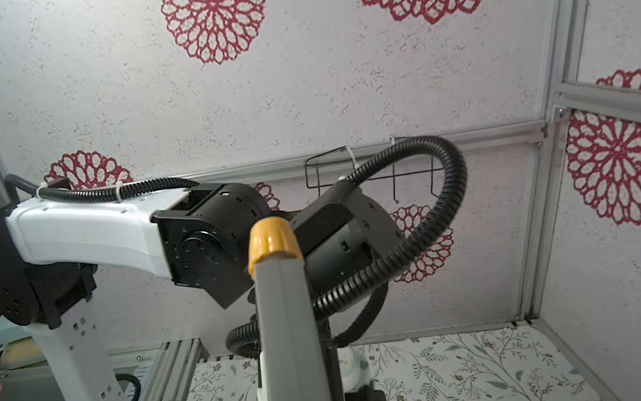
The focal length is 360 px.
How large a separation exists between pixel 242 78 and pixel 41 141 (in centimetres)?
40.5

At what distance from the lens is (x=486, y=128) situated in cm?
69.3

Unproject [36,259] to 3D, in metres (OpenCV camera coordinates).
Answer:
(-0.264, 0.051, 0.297)

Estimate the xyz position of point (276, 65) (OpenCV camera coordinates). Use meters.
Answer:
(-0.081, -0.217, 0.630)

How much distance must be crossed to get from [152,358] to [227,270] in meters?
0.682

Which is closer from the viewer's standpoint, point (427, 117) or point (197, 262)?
point (197, 262)

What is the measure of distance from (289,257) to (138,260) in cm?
21.9

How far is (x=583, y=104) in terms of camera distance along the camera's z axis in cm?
61.3

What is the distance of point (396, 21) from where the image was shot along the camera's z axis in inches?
24.83

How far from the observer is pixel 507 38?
2.164ft

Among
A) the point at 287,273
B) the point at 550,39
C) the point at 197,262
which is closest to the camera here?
the point at 287,273

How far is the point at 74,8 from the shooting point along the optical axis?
0.564m

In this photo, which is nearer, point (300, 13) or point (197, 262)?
point (197, 262)

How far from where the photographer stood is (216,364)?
0.738 metres

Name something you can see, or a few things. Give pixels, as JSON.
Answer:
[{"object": "nozzle", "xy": [288, 378]}]

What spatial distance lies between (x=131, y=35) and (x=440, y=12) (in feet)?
1.689

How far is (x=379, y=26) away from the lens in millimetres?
630

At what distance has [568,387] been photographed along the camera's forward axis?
0.651m
